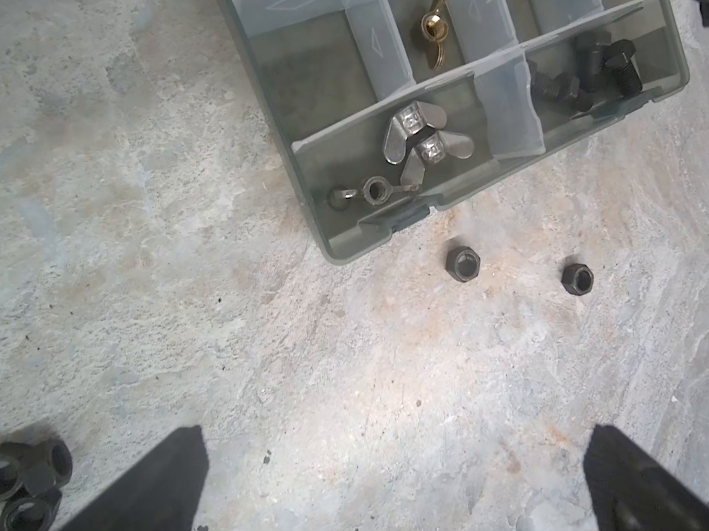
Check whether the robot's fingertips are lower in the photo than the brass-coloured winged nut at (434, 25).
Yes
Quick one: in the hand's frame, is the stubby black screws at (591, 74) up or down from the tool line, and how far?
1.0 inches up
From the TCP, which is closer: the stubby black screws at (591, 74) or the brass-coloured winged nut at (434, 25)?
The brass-coloured winged nut
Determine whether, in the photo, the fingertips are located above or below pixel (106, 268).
Below
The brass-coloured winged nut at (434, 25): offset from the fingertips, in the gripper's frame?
1.1 inches to the right / 2.4 inches up / 9.7 inches forward
